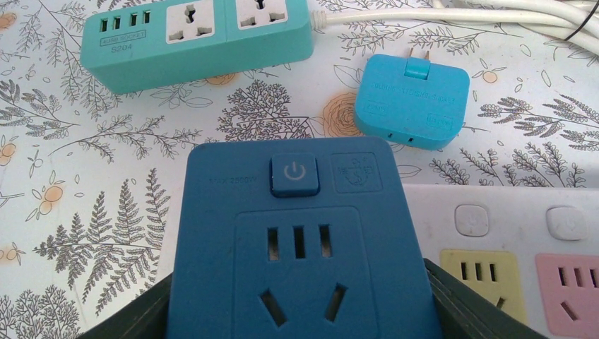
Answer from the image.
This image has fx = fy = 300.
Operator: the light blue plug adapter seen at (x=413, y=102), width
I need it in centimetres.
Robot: I'd say 6.5 cm.
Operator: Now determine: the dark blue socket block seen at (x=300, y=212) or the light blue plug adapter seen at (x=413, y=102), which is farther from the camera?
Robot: The more distant is the light blue plug adapter.
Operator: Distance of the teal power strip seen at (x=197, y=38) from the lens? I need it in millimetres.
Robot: 200 mm, roughly.
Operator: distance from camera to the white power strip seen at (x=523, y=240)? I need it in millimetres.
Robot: It's roughly 141 mm from the lens.
